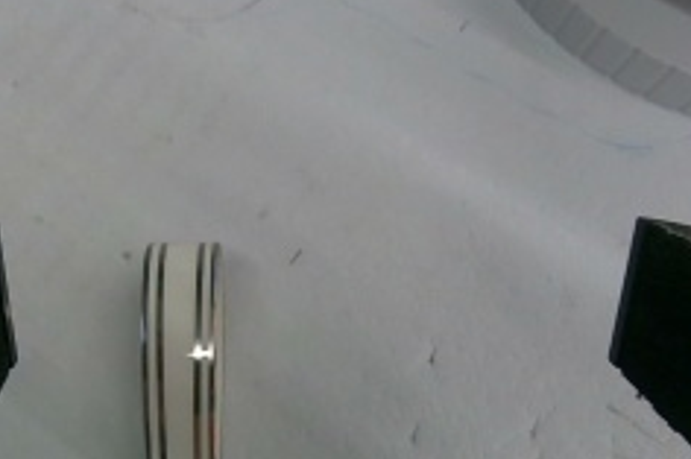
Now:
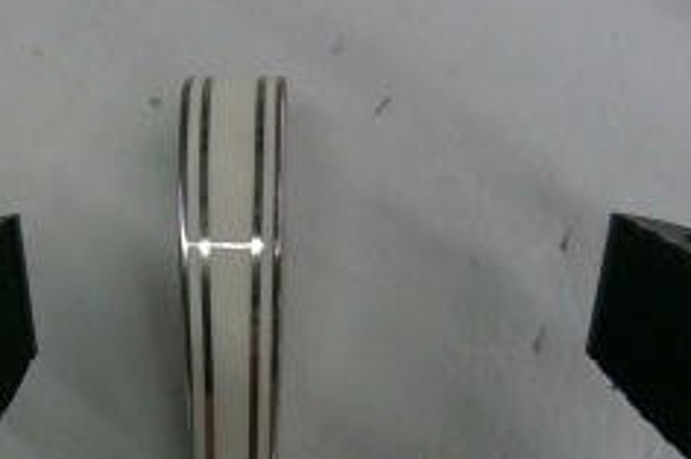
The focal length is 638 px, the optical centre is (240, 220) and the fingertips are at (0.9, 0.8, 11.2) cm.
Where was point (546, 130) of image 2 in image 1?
[416, 273]
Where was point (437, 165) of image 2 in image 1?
[337, 301]
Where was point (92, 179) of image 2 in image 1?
[77, 316]
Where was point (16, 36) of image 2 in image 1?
[22, 206]
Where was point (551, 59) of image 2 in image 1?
[419, 220]
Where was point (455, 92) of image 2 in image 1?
[349, 245]
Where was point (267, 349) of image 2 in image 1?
[206, 437]
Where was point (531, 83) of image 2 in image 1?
[404, 238]
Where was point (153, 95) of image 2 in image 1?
[125, 250]
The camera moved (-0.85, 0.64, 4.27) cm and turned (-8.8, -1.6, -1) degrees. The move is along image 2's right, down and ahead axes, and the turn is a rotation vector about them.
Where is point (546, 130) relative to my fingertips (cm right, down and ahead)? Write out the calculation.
In image 1: (416, 273)
Lens distortion: small
Without the rotation = (416, 273) rotated by (8.8, 1.6, 1) degrees = (435, 178)
Shift in x = 435 - 546 = -111 px
Pixels from centre = 435 - 240 = 195 px
Depth = (focal length * move right - pixels from centre * move ahead) / shift = (638 * (-0.85) - 195 * 4.27) / (-111) = (-542.3 - 832.65) / (-111) = -1374.95 / (-111) = 12.4 cm
Right of the camera = (x - centre x) * depth / focal length = (546 - 240) * 12.4 / 638 = 5.9 cm
Down from the camera = (y - centre y) * depth / focal length = (130 - 220) * 12.4 / 638 = -1.7 cm
Offset = (right, down, depth) - fingertips = (5.9, -1.7, 12.4) - (0.9, 0.8, 11.2) = (5.0, -2.5, 1.2) cm
Would the fingertips close on that exact spot? no
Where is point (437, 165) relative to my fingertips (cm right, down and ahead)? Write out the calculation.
In image 1: (337, 301)
Lens distortion: small
Without the rotation = (337, 301) rotated by (8.8, 1.6, 1) degrees = (354, 205)
Shift in x = 354 - 437 = -83 px
Pixels from centre = 354 - 240 = 114 px
Depth = (focal length * move right - pixels from centre * move ahead) / shift = (638 * (-0.85) - 114 * 4.27) / (-83) = (-542.3 - 486.78) / (-83) = -1029.08 / (-83) = 12.4 cm
Right of the camera = (x - centre x) * depth / focal length = (437 - 240) * 12.4 / 638 = 3.8 cm
Down from the camera = (y - centre y) * depth / focal length = (165 - 220) * 12.4 / 638 = -1.1 cm
Offset = (right, down, depth) - fingertips = (3.8, -1.1, 12.4) - (0.9, 0.8, 11.2) = (2.9, -1.9, 1.2) cm
Would the fingertips close on that exact spot? no
